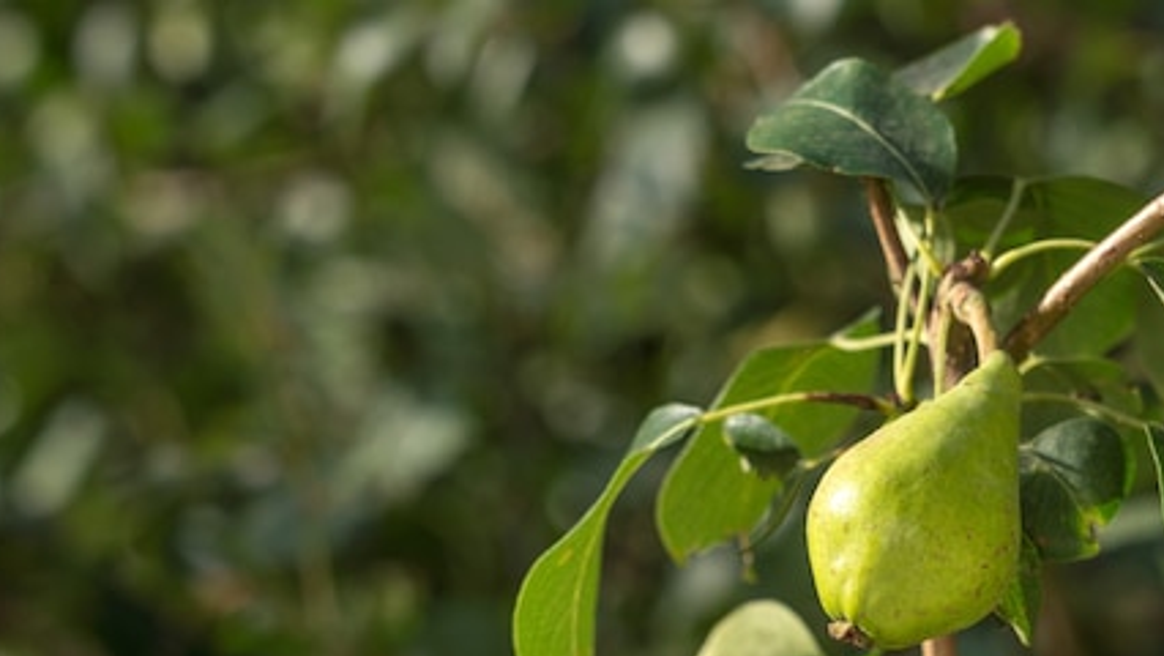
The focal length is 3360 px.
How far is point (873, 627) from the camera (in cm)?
76.3
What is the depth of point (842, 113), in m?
0.871
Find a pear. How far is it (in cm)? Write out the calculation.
Position in the image: (922, 517)
Edges: (853, 640), (1009, 359)
Apparent size = sqrt((1009 - 853)^2 + (640 - 359)^2) = 321 px
Physical size ≈ 7.2 cm
Depth = focal length * physical size / apparent size = 3360 * 7.2 / 321 = 75.4 cm
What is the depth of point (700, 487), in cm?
93.4
